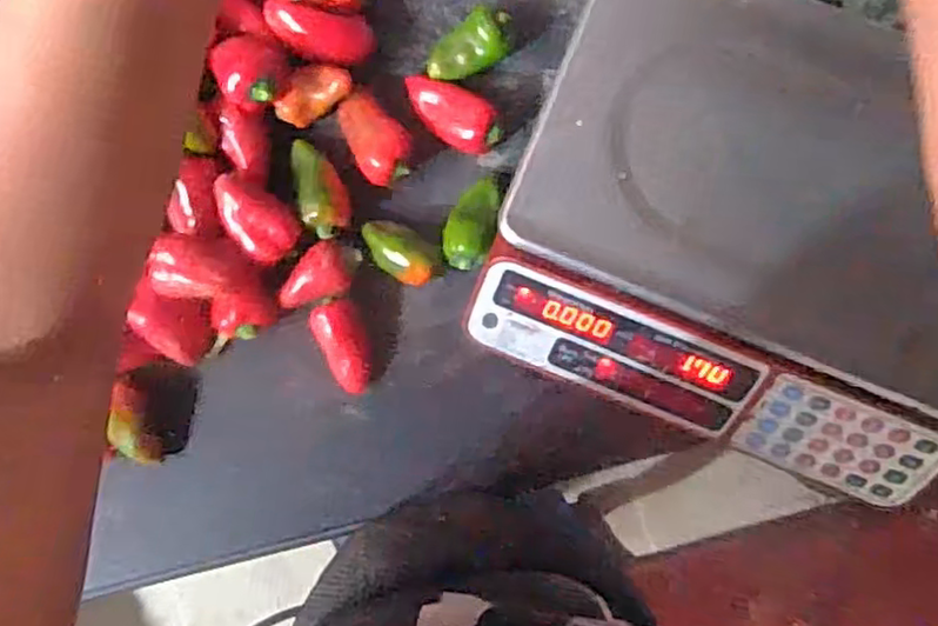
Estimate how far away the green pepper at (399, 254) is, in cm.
61.4
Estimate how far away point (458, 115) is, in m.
0.609
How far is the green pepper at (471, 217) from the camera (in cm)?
61.8
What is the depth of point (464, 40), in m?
0.608
